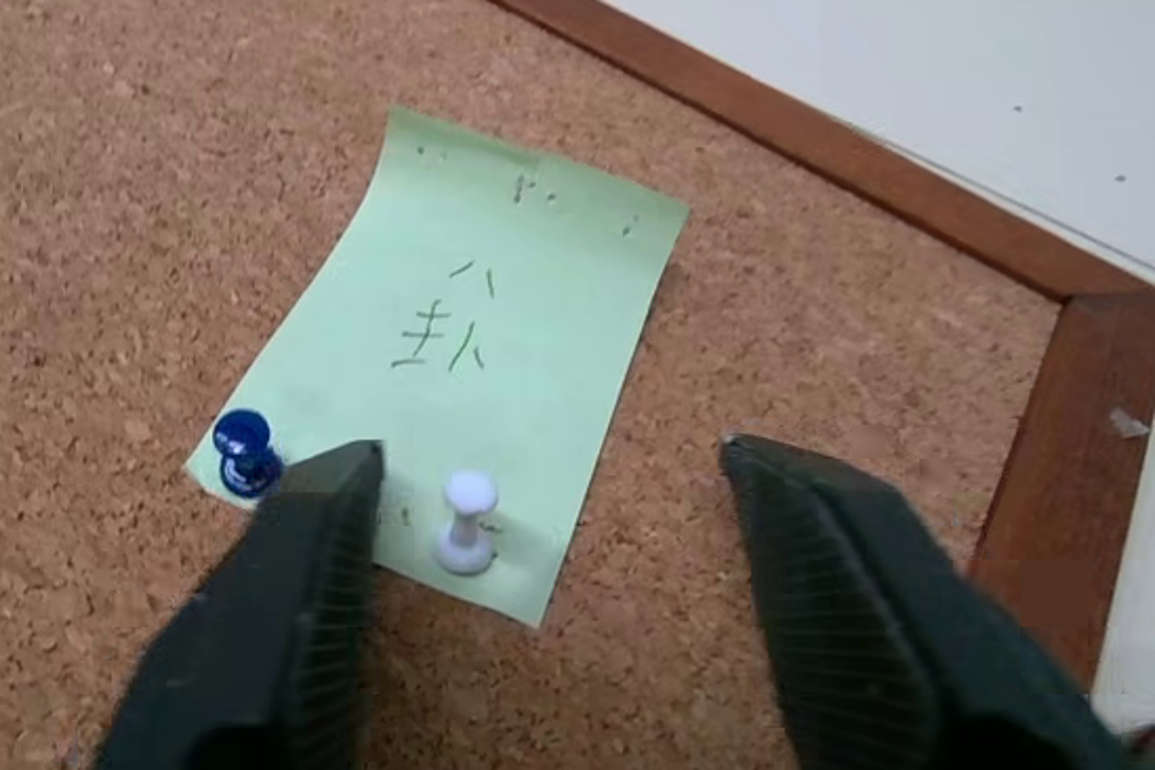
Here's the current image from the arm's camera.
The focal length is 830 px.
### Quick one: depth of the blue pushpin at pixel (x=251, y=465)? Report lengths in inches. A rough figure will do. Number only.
4

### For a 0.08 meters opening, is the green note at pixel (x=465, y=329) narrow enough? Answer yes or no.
Yes

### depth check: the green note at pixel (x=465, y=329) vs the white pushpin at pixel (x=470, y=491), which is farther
green note

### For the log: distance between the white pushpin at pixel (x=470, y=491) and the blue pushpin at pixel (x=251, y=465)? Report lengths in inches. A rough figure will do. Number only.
1

